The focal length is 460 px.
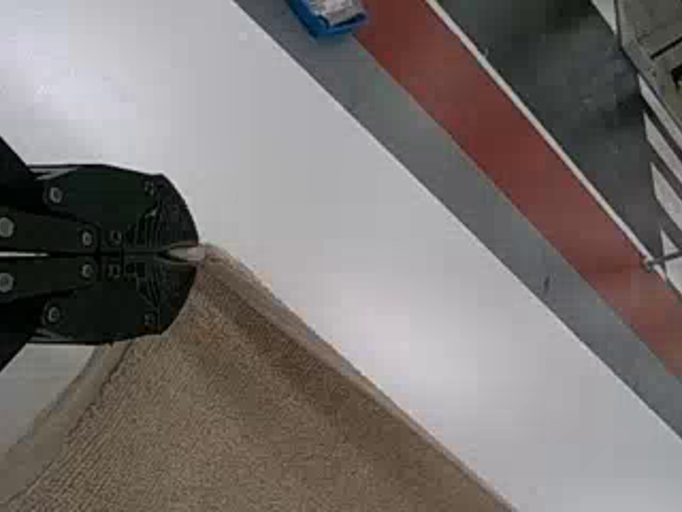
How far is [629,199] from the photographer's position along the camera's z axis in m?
3.473

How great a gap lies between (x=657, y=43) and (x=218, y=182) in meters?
7.604

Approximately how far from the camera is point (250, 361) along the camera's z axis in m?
0.301

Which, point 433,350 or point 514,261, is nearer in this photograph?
point 433,350

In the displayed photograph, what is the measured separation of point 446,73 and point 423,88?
30.2 centimetres

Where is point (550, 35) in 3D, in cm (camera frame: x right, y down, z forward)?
(177.3, -186.4, 382.8)

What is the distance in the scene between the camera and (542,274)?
2.198m

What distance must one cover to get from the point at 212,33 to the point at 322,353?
10.47 inches

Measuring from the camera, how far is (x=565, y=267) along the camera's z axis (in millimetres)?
2383

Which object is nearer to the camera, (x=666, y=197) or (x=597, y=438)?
(x=597, y=438)

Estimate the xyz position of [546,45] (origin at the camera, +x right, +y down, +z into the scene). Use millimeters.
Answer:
(1653, -1688, 3645)

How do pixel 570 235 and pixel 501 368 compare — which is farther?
pixel 570 235

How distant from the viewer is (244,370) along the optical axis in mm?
298

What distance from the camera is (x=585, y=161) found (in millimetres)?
3187

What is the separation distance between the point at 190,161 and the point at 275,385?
0.163 m

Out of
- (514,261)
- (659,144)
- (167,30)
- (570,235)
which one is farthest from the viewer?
(659,144)

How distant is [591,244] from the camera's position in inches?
106.93

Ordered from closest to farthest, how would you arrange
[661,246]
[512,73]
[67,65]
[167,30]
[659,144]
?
[67,65] → [167,30] → [512,73] → [661,246] → [659,144]

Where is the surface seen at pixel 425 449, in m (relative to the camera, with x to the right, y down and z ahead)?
(0.064, 0.146, 0.346)

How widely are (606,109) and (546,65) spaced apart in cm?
99.1

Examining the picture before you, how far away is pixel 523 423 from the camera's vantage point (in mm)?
425

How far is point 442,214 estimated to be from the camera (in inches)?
18.12

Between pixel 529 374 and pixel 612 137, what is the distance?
13.487ft
